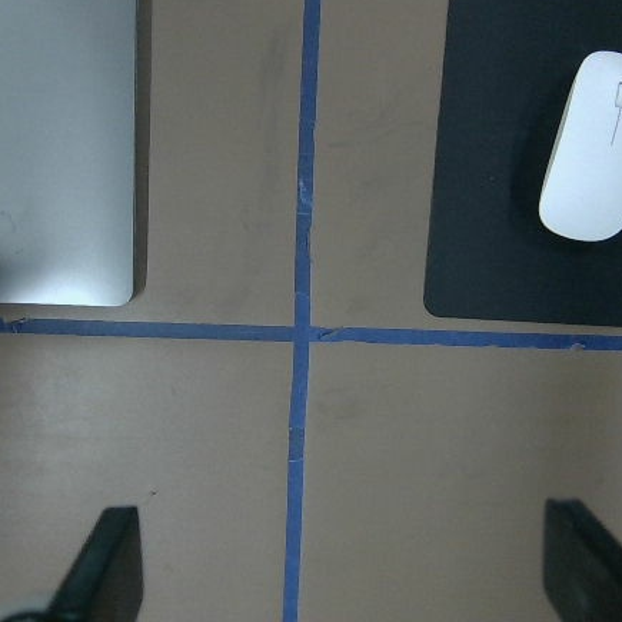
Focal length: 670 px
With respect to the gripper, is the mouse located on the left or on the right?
right
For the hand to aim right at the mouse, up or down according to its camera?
Shift up, then it points at the mouse.
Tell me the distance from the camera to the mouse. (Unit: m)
0.391 metres, roughly.
